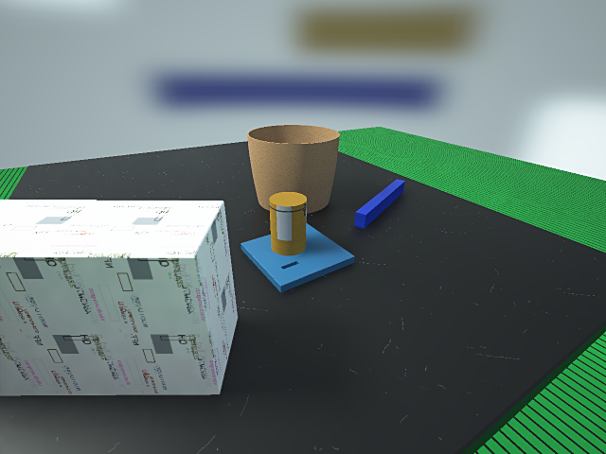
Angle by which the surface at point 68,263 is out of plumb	0°
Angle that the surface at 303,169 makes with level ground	86°
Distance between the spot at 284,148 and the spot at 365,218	15 centimeters
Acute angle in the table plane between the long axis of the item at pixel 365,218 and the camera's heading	34°
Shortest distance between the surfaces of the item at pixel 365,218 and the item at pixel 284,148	7 centimeters
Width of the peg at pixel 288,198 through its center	4 centimeters
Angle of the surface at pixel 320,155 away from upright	3°
